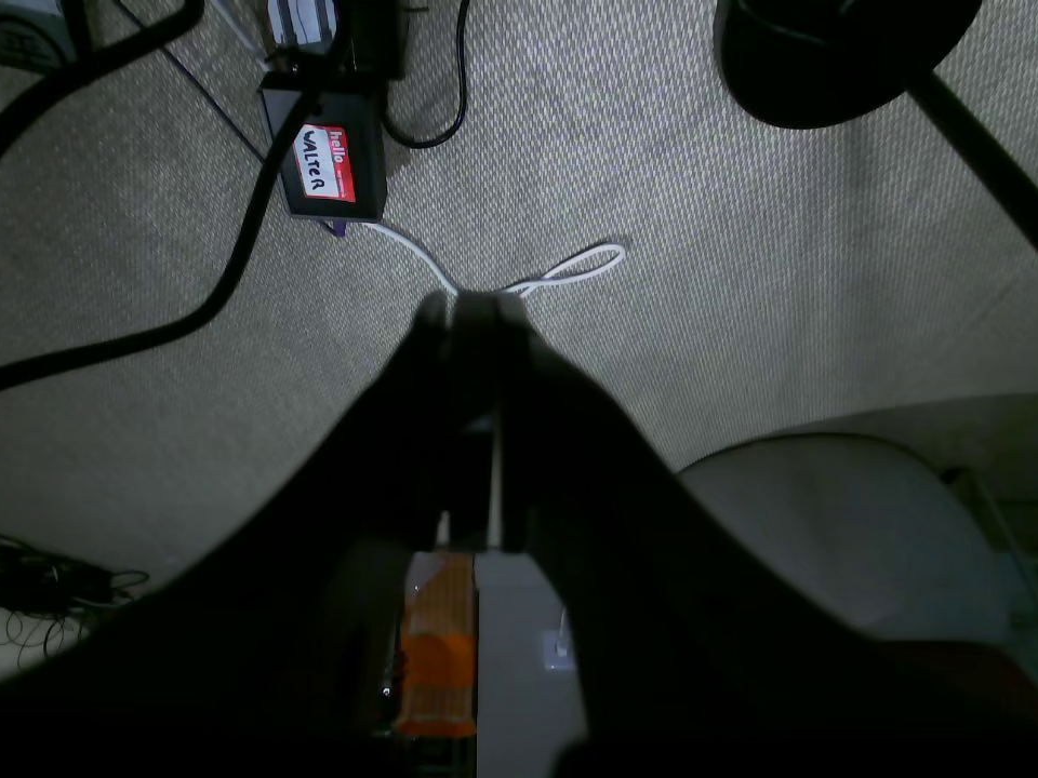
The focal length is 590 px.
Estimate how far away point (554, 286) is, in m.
0.795
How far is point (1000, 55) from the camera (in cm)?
55.2
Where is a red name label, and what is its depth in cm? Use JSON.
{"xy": [327, 163], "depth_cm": 54.8}
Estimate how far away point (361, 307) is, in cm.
82.9
